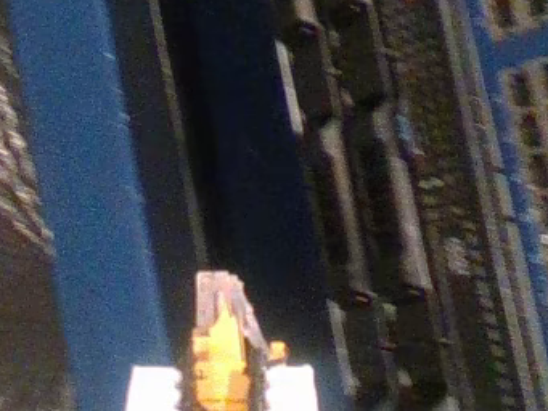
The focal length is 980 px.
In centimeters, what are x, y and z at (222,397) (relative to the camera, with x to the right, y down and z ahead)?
(-0.7, 2.6, 13.3)

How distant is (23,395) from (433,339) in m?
0.18

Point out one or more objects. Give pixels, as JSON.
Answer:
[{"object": "cable", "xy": [219, 402]}]

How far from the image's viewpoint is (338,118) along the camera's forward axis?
388mm

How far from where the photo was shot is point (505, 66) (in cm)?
34.2

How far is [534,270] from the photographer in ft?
1.13

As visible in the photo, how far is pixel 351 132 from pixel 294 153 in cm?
4.0

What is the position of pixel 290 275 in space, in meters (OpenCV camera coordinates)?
(0.009, 0.038, 0.532)

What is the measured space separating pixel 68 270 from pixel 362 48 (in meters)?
0.20

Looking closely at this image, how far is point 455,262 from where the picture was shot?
356 mm

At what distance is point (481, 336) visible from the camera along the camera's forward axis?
0.35 metres

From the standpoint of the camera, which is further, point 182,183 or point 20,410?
point 182,183

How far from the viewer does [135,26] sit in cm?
51.2

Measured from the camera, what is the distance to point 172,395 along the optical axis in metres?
0.12

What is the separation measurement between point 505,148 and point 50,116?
0.803 ft

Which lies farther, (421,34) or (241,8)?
(241,8)

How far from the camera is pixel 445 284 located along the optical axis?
0.36 meters

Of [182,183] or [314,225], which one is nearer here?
[314,225]
